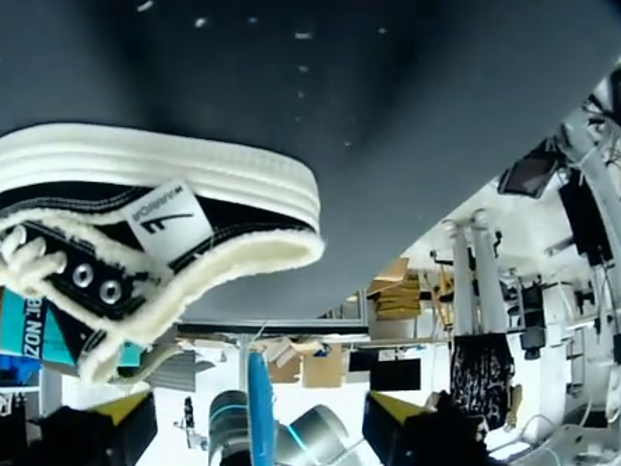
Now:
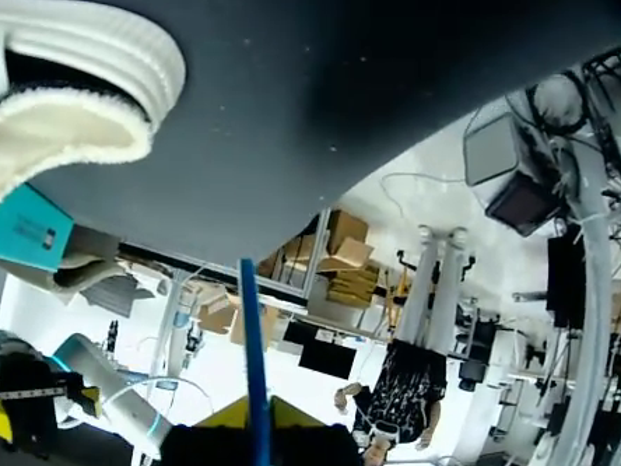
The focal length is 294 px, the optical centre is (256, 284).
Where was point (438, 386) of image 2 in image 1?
[507, 365]
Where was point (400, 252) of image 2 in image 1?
[432, 252]
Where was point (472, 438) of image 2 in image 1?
[552, 403]
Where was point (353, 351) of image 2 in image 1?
[417, 361]
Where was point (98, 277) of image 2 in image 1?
[159, 361]
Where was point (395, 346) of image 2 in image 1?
[457, 342]
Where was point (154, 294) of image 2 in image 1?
[215, 363]
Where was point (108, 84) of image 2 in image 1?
[296, 220]
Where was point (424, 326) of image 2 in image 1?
[477, 313]
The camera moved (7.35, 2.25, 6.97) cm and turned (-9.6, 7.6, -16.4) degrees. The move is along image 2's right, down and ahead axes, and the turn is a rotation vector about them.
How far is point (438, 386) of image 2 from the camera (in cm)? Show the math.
In image 1: (507, 365)
Lens distortion: too large to triangulate
Estimated depth: about 140.9 cm
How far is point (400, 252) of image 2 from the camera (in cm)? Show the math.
In image 1: (432, 252)
Lens distortion: too large to triangulate
Estimated depth: about 220.8 cm
